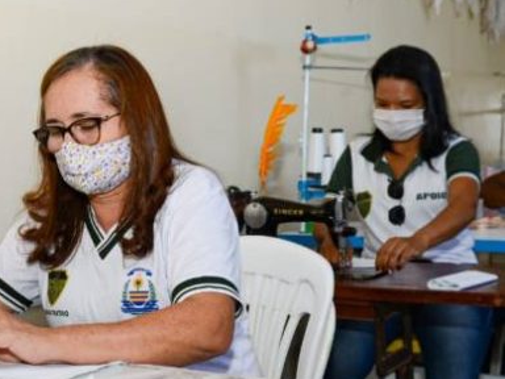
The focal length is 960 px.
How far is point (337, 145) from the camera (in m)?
3.729
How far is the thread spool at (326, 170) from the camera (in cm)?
365.0
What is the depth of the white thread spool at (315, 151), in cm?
363.3
